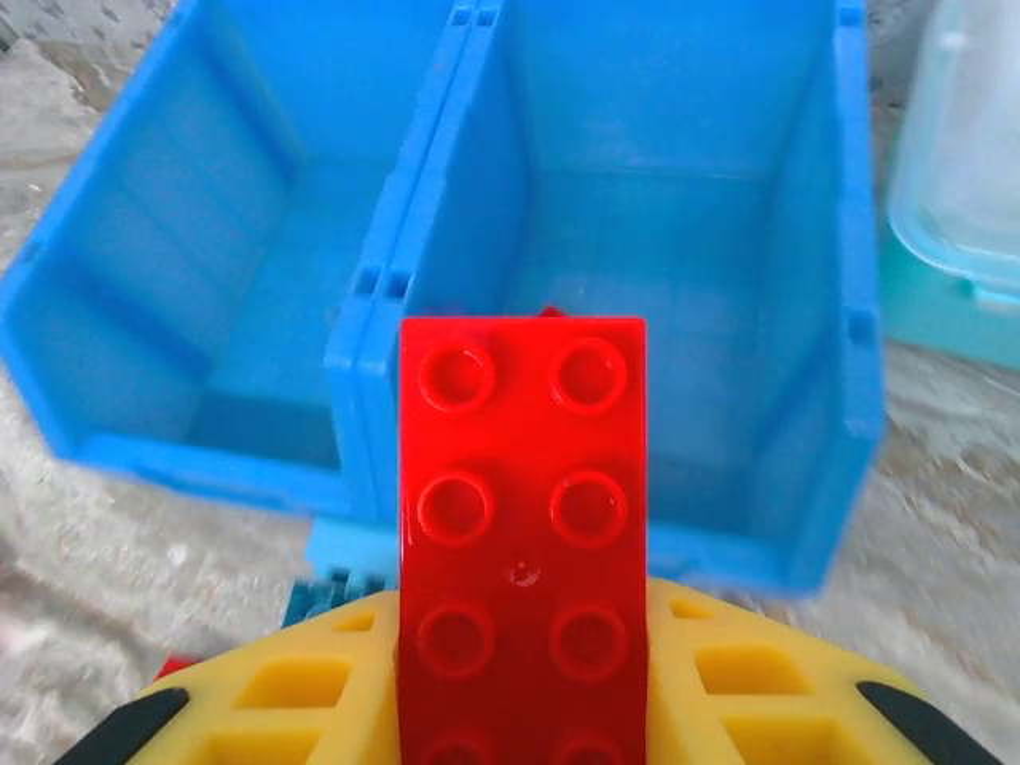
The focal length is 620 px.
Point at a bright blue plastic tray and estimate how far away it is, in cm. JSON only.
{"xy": [657, 160], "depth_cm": 33.7}
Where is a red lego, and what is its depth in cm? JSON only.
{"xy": [521, 654], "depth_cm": 7.0}
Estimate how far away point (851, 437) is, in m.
0.165
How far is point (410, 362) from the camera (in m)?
0.072
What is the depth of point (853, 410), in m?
0.166
